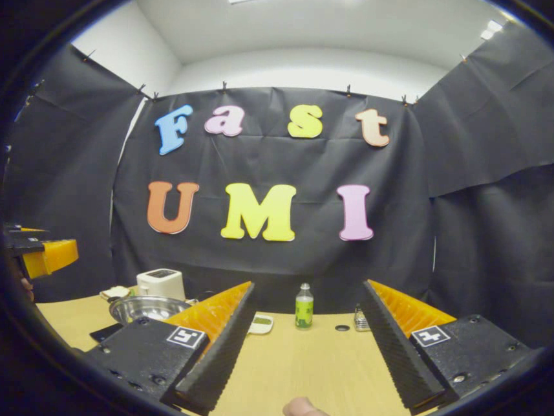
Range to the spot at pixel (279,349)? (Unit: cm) 48.6
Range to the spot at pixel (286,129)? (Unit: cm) 107.7
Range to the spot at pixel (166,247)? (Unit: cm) 96.0
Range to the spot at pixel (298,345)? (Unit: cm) 50.9
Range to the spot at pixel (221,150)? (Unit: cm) 106.6
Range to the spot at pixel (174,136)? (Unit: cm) 103.8
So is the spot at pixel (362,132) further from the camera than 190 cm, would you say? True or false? false
